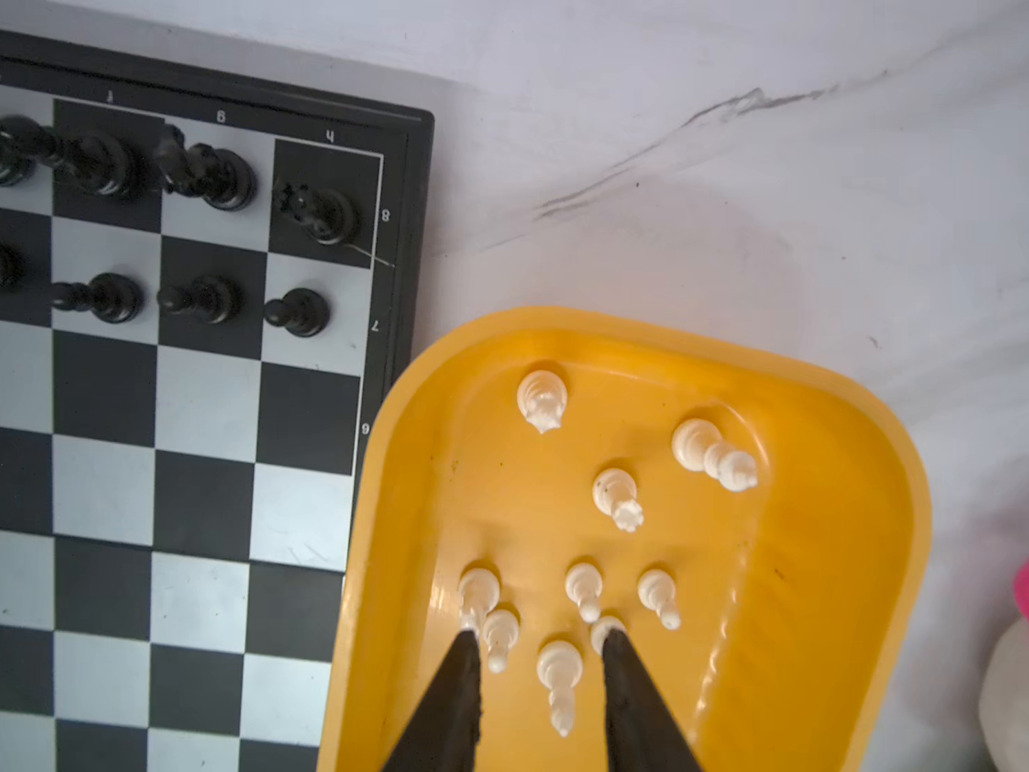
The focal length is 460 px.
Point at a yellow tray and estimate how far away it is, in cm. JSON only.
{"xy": [796, 562], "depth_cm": 17.7}
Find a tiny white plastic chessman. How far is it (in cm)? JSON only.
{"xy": [561, 660], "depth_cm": 19.6}
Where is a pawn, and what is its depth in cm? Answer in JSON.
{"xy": [299, 312], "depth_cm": 14.9}
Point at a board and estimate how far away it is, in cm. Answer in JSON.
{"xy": [123, 470], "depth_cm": 16.9}
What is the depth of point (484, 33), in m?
0.170
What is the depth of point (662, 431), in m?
0.191
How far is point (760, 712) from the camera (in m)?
0.182
